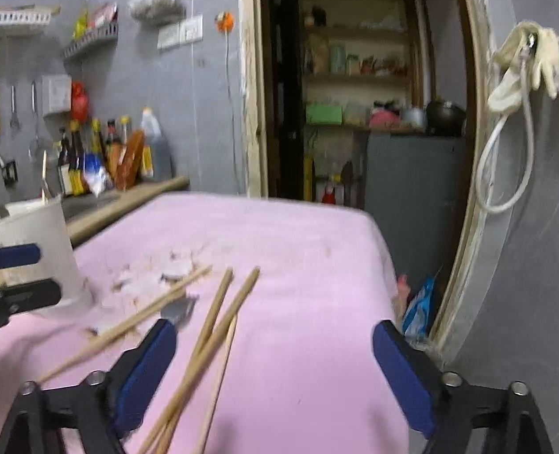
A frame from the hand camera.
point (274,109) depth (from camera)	87.9 centimeters
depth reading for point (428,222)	109.5 centimeters
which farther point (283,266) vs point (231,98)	point (231,98)
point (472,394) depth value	5.4 centimeters
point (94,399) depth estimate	5.0 centimeters
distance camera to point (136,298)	26.1 centimeters
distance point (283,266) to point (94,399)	27.9 centimeters
